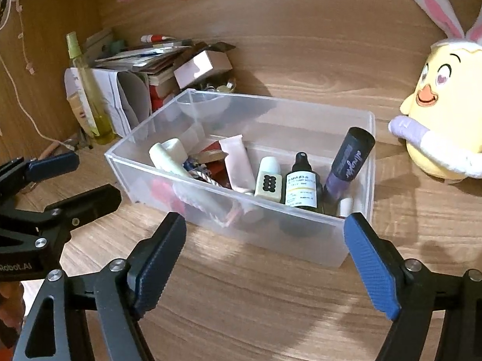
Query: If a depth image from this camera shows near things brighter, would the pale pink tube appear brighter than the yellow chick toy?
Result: no
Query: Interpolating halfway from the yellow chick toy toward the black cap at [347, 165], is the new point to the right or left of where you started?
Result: left
